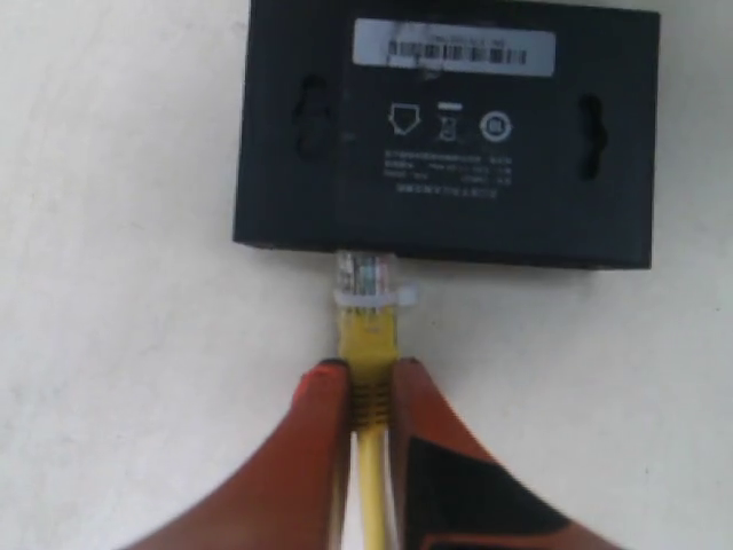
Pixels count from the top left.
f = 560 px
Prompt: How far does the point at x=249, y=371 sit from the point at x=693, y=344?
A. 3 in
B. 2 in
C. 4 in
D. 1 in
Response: C.

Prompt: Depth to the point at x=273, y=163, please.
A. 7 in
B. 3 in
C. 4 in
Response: C.

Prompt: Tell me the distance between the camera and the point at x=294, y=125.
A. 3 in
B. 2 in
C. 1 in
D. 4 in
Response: D.

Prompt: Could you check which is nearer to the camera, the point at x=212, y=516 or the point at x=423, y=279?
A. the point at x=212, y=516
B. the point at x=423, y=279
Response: A.

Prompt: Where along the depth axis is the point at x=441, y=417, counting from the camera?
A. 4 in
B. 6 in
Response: A.

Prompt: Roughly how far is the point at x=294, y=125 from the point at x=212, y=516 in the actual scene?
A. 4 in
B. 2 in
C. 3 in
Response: C.

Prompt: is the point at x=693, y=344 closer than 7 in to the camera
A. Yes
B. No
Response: A.

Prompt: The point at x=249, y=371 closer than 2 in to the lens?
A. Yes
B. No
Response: B.

